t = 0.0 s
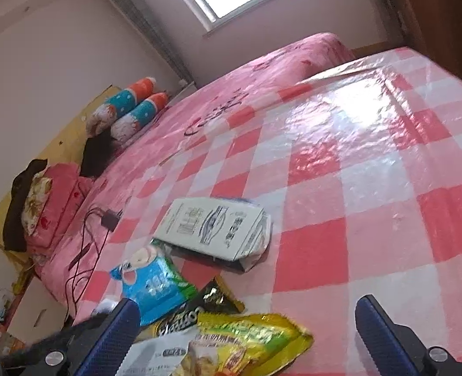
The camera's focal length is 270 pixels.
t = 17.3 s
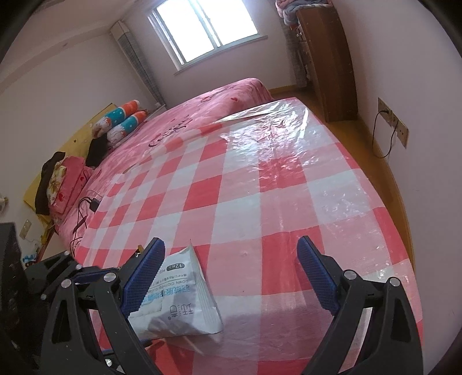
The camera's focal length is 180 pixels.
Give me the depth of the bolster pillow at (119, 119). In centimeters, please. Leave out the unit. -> 171.2
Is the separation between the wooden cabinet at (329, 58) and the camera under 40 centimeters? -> No
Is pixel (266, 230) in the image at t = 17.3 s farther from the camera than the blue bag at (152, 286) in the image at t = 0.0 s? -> No
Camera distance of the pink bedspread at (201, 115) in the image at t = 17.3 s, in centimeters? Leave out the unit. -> 89.2
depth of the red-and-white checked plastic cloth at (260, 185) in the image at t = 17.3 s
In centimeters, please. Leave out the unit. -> 21.3
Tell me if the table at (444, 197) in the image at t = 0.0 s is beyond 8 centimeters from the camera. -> Yes
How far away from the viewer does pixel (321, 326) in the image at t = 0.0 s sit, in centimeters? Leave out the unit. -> 13.5
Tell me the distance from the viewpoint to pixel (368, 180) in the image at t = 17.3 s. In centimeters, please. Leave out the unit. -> 14.8
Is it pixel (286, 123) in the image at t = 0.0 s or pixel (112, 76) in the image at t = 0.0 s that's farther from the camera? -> pixel (112, 76) in the image at t = 0.0 s
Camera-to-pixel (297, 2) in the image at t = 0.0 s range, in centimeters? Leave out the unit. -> 198.8
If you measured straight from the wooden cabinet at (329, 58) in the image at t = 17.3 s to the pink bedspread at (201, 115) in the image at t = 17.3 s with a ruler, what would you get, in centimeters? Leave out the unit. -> 100.9
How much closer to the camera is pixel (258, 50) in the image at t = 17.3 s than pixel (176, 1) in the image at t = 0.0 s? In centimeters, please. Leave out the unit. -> 61.1
